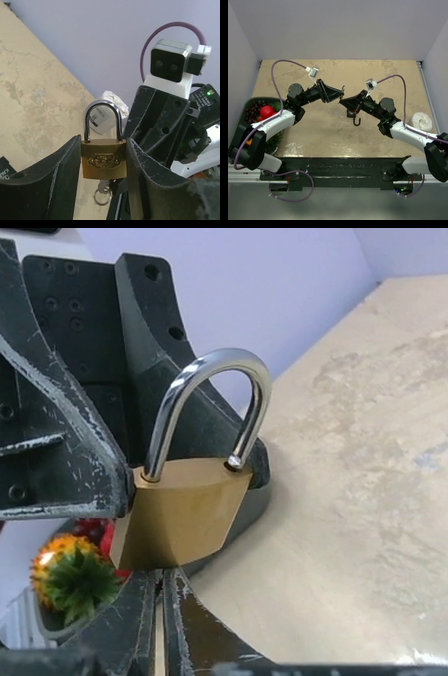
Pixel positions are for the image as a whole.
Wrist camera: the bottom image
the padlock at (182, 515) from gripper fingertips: 3 cm
